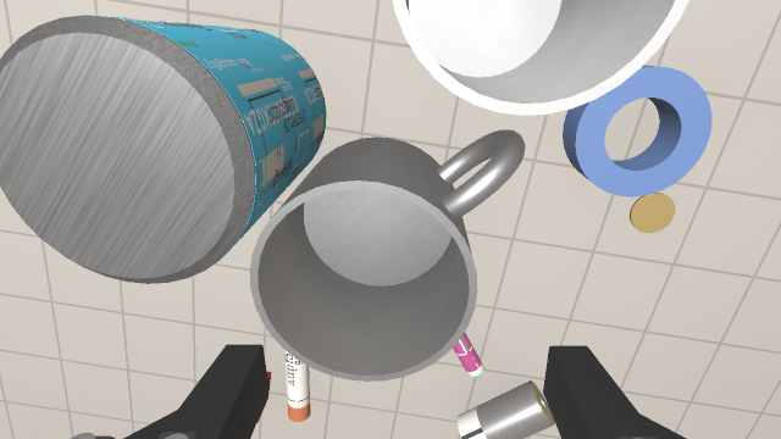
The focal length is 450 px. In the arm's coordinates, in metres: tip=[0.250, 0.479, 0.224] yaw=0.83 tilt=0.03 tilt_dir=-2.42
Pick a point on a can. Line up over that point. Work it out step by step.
Can: pixel (151, 139)
Spot straight below the gripper: (412, 188)
Error right in the picture ≈ -0.065 m
Error up in the picture ≈ 0.046 m
Picture right, in the arm's axes = (cos(yaw), sin(yaw)) = (cos(0.83), sin(0.83)) = (0.675, 0.738)
Picture up, in the arm's axes = (-sin(yaw), cos(yaw)) = (-0.738, 0.675)
Move = error right × picture right + error up × picture up = -0.065 × (0.675, 0.738) + 0.046 × (-0.738, 0.675) = (-0.078, -0.017) m
Goal = tip + move = (0.250, 0.479) + (-0.078, -0.017) = (0.172, 0.462) m
Distance to move = √((-0.078)² + (-0.017)²) = 0.080 m
Already lined up (within 0.02 m)? 0.080 ≥ 0.02, so no
